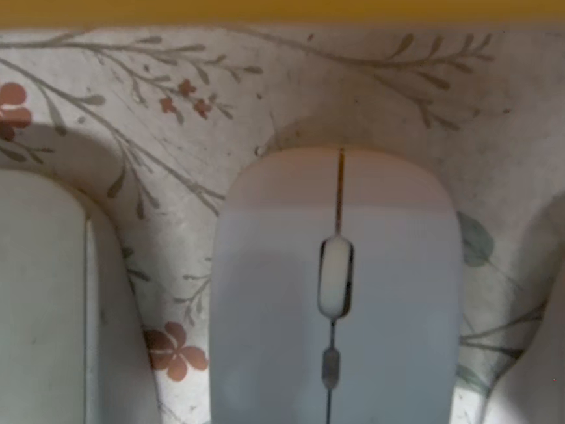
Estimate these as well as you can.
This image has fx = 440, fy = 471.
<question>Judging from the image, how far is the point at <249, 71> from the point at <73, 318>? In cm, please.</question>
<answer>around 6.5 cm</answer>
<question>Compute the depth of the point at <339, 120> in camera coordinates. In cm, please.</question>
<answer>around 10.5 cm</answer>
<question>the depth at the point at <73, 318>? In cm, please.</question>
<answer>around 10.2 cm</answer>
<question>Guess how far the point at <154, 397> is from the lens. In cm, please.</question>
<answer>around 13.0 cm</answer>
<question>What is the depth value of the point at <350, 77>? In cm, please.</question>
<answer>around 10.2 cm</answer>
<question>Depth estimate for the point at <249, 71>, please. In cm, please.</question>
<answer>around 10.5 cm</answer>
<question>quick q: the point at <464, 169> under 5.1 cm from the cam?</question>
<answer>nope</answer>
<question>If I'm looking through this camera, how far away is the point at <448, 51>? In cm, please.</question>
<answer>around 9.7 cm</answer>
